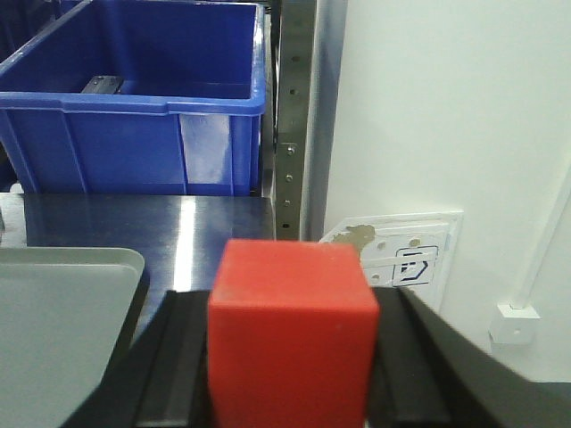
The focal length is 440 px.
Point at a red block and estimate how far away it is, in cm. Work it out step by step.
Position in the image: (294, 309)
Opposite edges: (208, 333), (375, 333)
Size in pixels = 375 − 208 = 167 px
Real size ≈ 3.4 cm
Depth = focal length × real size ÷ size in pixels = 440 × 3.4 ÷ 167 = 9.0 cm
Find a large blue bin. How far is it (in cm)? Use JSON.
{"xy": [179, 131], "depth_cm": 56.2}
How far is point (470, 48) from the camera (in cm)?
73.5
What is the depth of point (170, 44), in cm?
93.3
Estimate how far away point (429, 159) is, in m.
0.837
